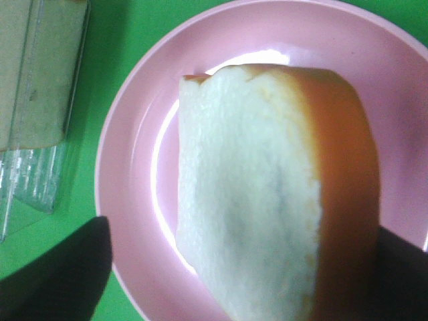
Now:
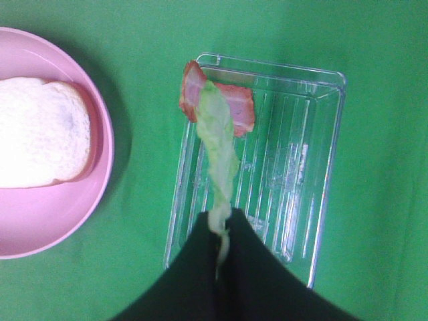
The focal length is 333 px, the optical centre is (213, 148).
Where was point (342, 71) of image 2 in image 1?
out of view
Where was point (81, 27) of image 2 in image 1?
out of view
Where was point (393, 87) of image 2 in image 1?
out of view
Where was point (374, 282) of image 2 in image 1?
out of view
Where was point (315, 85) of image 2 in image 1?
out of view
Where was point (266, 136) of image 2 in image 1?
out of view
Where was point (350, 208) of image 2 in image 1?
out of view
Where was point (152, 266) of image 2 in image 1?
out of view
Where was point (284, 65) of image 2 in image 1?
out of view
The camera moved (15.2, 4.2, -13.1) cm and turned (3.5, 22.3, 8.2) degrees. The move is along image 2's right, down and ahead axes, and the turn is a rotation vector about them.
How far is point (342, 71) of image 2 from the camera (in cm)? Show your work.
Match in image 1: out of view, so can't triangulate
Depth by eye ≈ 33.7 cm
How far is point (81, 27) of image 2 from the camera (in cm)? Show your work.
Match in image 1: out of view, so can't triangulate
Depth by eye ≈ 32.6 cm
